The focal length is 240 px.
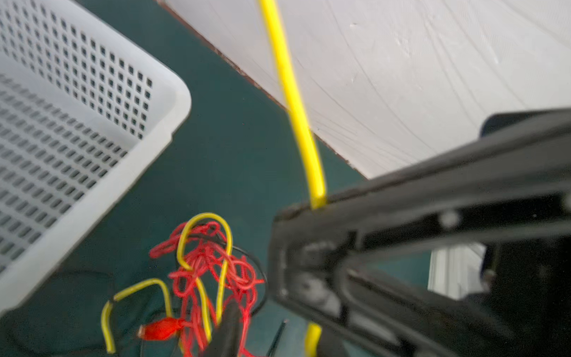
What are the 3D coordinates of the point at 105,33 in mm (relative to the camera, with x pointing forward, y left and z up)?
(219, 173, 130)

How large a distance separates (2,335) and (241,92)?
0.385 meters

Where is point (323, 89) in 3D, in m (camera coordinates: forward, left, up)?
(0.459, -0.070, 0.159)

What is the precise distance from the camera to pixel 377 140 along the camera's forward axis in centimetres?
47.1

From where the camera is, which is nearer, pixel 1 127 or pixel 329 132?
pixel 1 127

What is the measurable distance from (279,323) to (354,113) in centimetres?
35.8

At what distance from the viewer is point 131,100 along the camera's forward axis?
250mm

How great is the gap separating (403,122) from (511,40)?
6.13 inches

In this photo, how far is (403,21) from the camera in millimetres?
347

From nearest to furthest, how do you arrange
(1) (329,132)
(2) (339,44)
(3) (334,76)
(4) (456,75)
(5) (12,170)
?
(5) (12,170) < (4) (456,75) < (2) (339,44) < (3) (334,76) < (1) (329,132)

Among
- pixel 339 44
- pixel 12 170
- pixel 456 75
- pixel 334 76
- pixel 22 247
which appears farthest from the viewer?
pixel 334 76

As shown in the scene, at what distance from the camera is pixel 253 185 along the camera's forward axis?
340 millimetres

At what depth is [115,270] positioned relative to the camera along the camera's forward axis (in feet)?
0.733

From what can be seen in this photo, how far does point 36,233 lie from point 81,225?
11.8 centimetres

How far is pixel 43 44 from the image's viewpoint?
0.236m

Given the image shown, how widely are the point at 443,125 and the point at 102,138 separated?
0.494 metres

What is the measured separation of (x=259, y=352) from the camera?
0.246 metres

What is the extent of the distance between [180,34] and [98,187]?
368 mm

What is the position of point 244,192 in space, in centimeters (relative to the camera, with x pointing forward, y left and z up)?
(32.8, 5.8, -1.8)

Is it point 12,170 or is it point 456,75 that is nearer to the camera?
point 12,170

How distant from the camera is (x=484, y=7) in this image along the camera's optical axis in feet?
0.999

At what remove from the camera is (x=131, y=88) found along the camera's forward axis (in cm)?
24.2

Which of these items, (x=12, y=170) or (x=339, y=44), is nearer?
(x=12, y=170)
